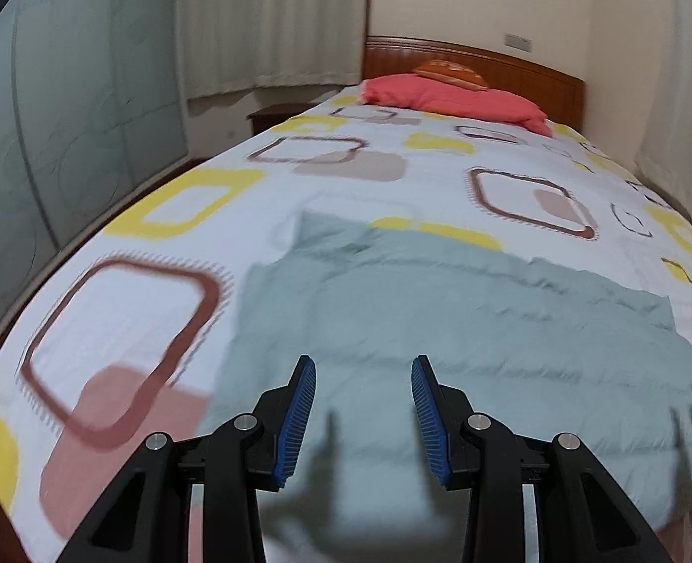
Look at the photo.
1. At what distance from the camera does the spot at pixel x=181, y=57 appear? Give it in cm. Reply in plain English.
It's about 153.9 centimeters away.
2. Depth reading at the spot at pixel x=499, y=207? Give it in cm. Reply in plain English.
Its depth is about 42.7 centimeters.
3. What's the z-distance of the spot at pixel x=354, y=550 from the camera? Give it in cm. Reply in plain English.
That's 9.7 centimeters.
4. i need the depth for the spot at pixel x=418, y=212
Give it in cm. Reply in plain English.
Estimated at 39.9 centimeters.
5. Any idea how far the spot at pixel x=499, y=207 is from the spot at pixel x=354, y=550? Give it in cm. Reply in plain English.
Roughly 46.9 centimeters.
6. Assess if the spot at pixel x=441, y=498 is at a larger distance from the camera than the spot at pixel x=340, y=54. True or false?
false
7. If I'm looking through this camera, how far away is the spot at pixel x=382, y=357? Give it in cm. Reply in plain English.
Estimated at 17.3 centimeters.
